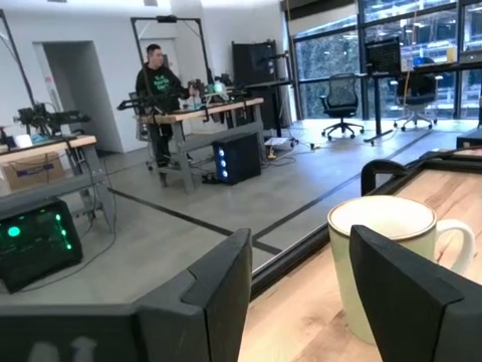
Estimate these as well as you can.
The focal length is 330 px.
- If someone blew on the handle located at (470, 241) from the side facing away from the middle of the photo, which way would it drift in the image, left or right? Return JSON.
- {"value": "left"}
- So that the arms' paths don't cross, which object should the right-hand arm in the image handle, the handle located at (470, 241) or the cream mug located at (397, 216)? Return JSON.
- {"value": "the handle"}
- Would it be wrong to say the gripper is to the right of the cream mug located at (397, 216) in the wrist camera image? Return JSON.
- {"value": "yes"}
